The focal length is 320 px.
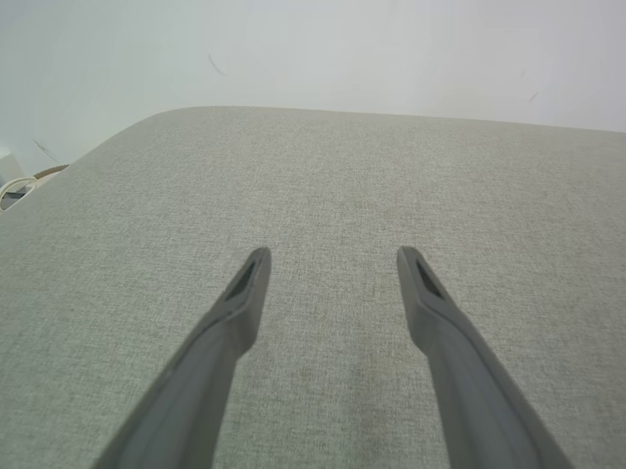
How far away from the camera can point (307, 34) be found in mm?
498

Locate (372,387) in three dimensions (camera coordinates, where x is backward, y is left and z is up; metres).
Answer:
(-0.140, -0.027, -0.071)

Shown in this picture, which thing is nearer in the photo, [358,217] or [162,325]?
[162,325]

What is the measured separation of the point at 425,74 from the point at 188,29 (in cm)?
38.8

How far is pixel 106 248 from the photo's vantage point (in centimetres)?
21.0

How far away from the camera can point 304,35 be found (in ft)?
1.64

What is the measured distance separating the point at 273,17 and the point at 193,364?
0.56 metres

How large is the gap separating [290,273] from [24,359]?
142 mm

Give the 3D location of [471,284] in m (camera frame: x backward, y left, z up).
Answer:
(-0.175, -0.091, -0.029)

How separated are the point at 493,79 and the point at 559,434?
1.776ft

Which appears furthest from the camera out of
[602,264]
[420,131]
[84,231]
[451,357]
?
[420,131]

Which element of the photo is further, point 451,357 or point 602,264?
point 602,264

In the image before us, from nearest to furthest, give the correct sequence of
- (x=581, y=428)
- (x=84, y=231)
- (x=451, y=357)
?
1. (x=451, y=357)
2. (x=581, y=428)
3. (x=84, y=231)

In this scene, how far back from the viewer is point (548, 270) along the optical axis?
180 mm

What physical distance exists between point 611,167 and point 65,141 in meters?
0.89

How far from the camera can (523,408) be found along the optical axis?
2.10 inches

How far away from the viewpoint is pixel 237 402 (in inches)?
5.46

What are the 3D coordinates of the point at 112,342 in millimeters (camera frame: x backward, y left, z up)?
(-161, 103, -55)

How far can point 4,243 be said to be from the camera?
0.741 ft

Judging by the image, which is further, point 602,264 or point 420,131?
point 420,131

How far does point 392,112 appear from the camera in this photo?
1.809 ft

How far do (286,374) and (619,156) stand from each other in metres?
0.39

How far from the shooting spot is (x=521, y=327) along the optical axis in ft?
0.51
